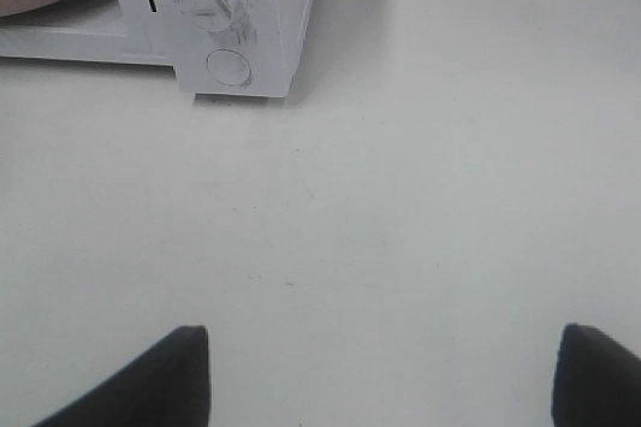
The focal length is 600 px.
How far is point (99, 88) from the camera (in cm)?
54.3
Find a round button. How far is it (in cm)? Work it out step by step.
Pixel: (229, 66)
Endpoints: (207, 67), (249, 67)
Apparent span = 249 - 207 = 42 px
Physical span: about 3.5 cm
Depth = focal length * physical span / apparent span = 600 * 3.5 / 42 = 50.0 cm
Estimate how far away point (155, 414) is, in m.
0.09
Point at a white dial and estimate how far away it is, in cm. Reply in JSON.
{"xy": [212, 4], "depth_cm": 43.2}
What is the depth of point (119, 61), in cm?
51.5
